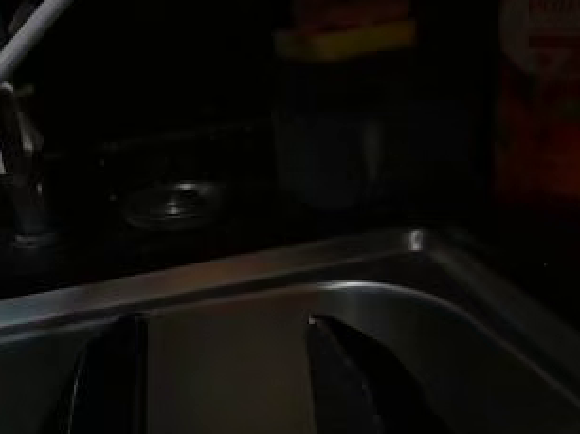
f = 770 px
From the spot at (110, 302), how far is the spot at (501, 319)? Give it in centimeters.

Looks like 23.4 cm.

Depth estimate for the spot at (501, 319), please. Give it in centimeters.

I'd estimate 45.0 cm.

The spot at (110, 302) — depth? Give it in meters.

Depth: 0.483 m.

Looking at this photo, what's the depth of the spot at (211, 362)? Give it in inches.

19.6 in.

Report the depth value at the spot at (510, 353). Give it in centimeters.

I'd estimate 42.5 cm.

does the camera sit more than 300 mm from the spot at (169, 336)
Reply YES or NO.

YES

